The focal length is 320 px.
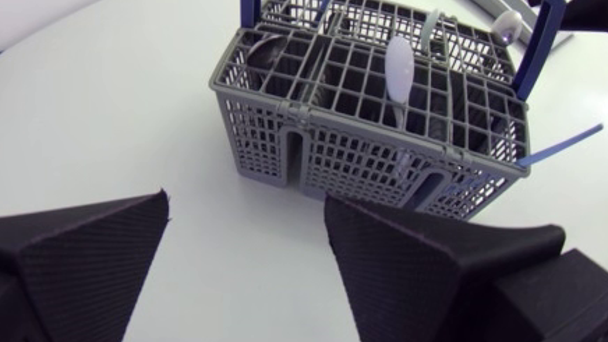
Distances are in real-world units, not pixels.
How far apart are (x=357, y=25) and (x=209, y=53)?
0.217 metres

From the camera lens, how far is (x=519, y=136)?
0.601 feet

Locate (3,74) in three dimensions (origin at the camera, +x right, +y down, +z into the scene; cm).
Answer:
(-52.1, -14.6, 34.5)

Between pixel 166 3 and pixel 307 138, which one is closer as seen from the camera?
pixel 307 138

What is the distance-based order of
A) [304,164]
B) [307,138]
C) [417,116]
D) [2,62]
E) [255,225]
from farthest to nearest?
1. [2,62]
2. [255,225]
3. [304,164]
4. [307,138]
5. [417,116]

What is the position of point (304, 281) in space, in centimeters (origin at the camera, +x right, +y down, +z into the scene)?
(0.3, 9.1, 24.9)

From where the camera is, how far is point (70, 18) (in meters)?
0.420

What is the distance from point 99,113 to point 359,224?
35.7cm

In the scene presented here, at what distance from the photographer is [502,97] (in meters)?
0.193

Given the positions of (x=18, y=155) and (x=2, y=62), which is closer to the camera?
(x=18, y=155)

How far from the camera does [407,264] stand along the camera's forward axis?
0.058m

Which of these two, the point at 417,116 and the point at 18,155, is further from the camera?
the point at 18,155

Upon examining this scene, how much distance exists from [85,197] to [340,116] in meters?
0.262

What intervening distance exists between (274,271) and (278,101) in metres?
0.142

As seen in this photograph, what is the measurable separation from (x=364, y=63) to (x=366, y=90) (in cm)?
2.2

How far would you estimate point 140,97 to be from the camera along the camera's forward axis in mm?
333

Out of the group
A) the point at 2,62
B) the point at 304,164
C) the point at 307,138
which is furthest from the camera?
the point at 2,62

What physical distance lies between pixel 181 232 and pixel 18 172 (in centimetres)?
23.6

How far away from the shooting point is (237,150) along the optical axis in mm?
251

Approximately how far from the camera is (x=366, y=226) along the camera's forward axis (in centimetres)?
7.7

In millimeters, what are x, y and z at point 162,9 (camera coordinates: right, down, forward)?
(-225, -258, 424)

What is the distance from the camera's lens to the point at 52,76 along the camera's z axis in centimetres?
34.5

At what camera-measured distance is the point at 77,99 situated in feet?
1.071
